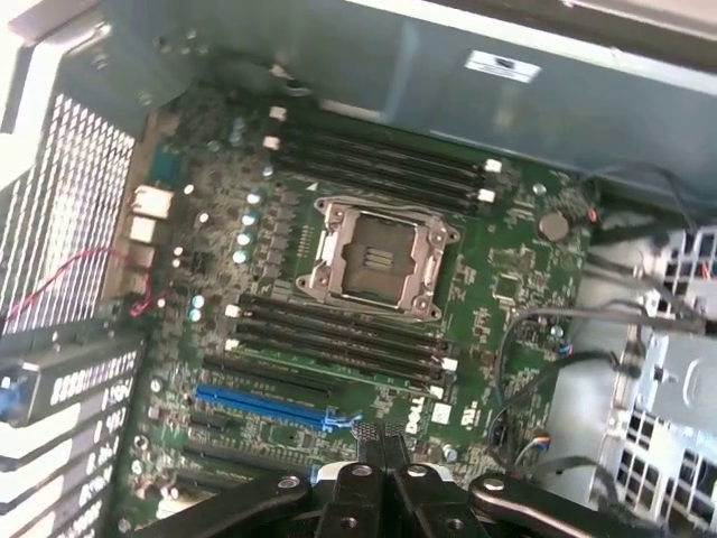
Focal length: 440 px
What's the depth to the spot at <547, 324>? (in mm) The spot at <547, 324> sits about 312 mm away.
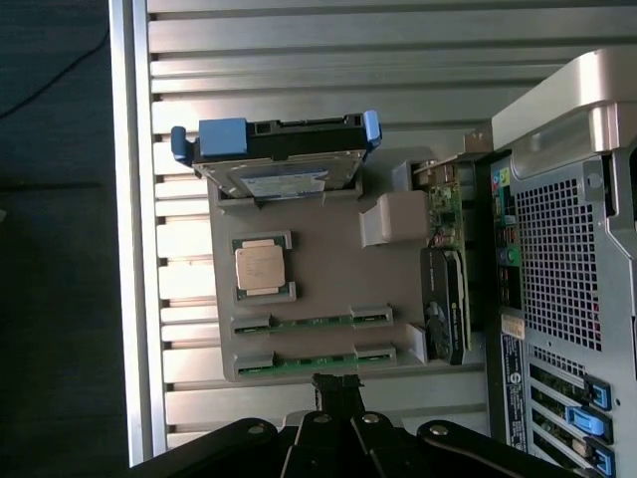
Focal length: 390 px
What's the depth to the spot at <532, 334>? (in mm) The spot at <532, 334> sits about 312 mm away.
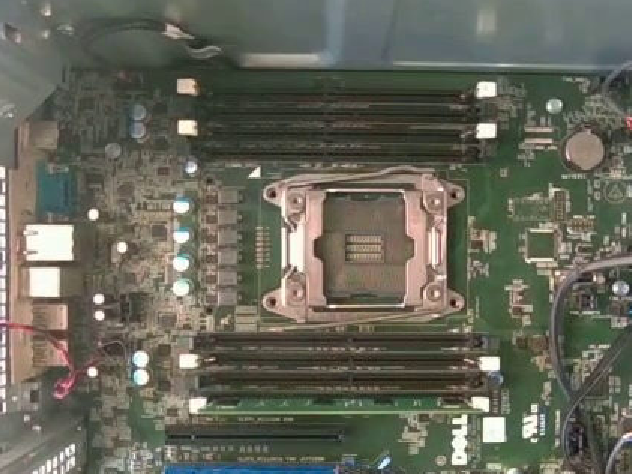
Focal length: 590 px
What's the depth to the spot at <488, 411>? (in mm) The spot at <488, 411> sits about 304 mm away.
